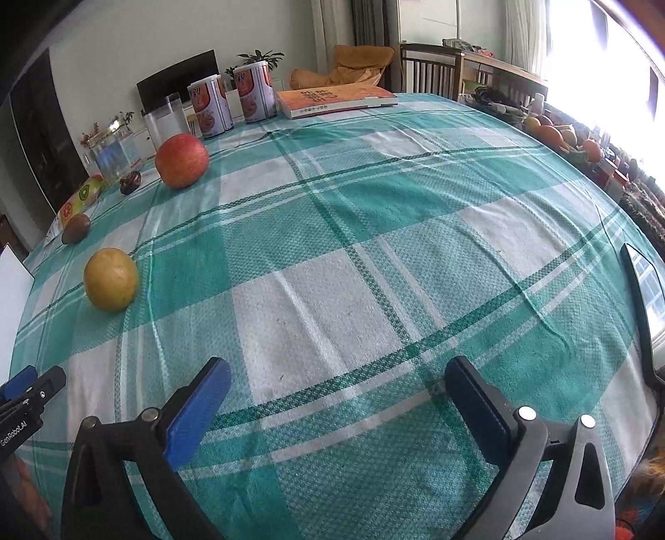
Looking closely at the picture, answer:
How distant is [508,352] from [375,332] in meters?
0.074

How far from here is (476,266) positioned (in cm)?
14.5

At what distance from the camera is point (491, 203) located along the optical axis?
185 mm

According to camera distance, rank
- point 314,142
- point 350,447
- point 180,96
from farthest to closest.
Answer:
point 180,96, point 314,142, point 350,447

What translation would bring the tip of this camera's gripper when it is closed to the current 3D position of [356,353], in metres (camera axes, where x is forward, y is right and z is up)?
(-0.010, 0.009, 0.004)

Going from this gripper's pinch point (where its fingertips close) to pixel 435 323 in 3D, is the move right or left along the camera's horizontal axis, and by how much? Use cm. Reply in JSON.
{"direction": "right", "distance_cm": 5.0}

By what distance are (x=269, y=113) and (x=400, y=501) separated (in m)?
0.535

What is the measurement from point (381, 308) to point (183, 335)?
0.116 meters

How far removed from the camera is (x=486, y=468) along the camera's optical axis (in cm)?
7.6

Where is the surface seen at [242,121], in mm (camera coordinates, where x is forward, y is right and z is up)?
(418, -191, 336)

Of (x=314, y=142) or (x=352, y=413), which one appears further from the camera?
(x=314, y=142)

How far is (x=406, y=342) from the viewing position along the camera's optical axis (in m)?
0.121

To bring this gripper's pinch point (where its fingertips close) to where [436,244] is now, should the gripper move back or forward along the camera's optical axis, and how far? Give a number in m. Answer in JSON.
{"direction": "forward", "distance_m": 0.031}

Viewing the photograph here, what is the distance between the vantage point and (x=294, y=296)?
143mm

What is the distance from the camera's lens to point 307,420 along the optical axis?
101 mm

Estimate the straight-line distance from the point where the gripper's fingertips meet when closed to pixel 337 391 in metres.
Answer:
0.024

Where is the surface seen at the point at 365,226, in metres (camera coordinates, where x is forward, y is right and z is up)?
(0.175, 0.020, 0.042)

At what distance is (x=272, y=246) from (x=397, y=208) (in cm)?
9.7

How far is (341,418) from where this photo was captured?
0.331 feet

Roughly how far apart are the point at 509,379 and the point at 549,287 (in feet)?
0.259

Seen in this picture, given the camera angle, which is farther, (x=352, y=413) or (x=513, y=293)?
(x=513, y=293)

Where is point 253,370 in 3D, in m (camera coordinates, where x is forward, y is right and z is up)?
(0.117, -0.041, -0.042)

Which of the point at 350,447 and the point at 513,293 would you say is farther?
the point at 513,293

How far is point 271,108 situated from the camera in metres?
0.381

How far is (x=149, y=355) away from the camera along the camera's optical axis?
0.404ft

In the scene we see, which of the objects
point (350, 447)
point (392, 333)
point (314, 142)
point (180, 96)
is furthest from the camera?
point (180, 96)

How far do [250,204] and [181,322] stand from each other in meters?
0.118
